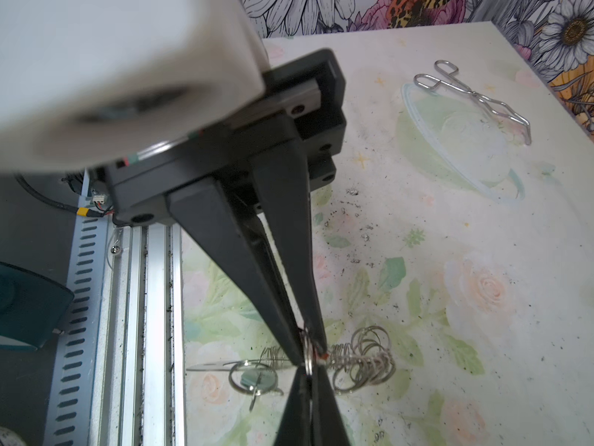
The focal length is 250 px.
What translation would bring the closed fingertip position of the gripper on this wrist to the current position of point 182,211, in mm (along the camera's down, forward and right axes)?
(-59, 4, -46)

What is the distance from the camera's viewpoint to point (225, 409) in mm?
253

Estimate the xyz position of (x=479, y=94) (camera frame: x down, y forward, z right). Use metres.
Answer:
(-0.226, 0.465, 0.346)

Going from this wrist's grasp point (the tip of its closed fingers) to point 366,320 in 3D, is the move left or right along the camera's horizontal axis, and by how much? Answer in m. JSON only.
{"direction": "right", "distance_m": 0.080}

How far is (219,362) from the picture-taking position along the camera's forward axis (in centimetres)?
27.2

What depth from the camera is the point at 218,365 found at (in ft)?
0.89

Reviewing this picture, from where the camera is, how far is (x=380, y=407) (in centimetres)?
25.2

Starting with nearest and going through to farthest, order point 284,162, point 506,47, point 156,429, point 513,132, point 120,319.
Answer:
point 284,162
point 156,429
point 120,319
point 513,132
point 506,47

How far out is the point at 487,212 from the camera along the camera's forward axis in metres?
0.36

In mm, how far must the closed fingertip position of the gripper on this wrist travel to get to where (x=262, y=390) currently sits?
206

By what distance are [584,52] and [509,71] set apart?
0.378 feet

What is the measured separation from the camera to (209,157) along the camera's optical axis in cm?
9.7

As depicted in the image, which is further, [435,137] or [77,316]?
[435,137]

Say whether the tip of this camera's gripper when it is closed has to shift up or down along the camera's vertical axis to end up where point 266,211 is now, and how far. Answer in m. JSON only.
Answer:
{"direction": "up", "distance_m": 0.059}

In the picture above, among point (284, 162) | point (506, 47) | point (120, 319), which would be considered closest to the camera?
point (284, 162)

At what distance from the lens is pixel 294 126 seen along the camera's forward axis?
0.335 feet

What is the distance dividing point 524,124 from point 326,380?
55.5cm

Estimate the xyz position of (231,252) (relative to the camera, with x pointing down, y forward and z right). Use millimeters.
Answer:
(11, 97, -25)

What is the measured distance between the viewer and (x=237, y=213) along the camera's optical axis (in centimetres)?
10.3

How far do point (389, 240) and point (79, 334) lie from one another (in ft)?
1.26

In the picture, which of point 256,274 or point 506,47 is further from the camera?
point 506,47

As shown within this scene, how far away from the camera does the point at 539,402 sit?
253mm

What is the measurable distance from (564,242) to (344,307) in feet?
1.11

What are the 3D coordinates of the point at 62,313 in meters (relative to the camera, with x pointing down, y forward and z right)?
(0.089, 0.271, -0.245)

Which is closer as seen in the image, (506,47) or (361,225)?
(361,225)

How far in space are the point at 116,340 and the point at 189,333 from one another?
0.255 ft

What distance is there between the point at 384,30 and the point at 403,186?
0.38 meters
